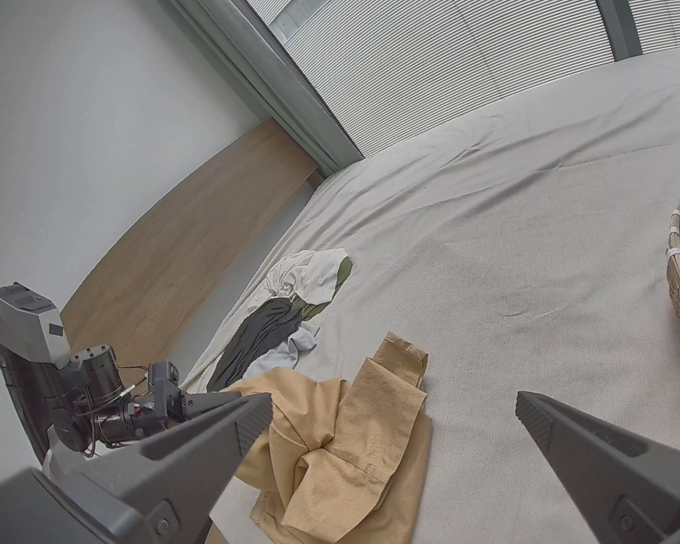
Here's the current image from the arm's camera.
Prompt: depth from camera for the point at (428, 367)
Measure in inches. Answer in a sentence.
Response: The distance from the camera to the point at (428, 367) is 12.6 inches.

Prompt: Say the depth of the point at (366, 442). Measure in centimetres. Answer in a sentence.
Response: From where the picture was taken, the point at (366, 442) is about 26.7 centimetres away.

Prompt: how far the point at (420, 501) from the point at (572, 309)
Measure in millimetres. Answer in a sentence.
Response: As the crow flies, the point at (420, 501) to the point at (572, 309) is 269 millimetres.

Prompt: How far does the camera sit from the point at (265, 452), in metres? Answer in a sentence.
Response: Measured from the camera, the point at (265, 452) is 0.271 metres away.

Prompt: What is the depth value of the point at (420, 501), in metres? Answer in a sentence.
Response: From the lens, the point at (420, 501) is about 0.213 metres away.

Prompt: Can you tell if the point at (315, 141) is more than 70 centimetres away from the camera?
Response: Yes.

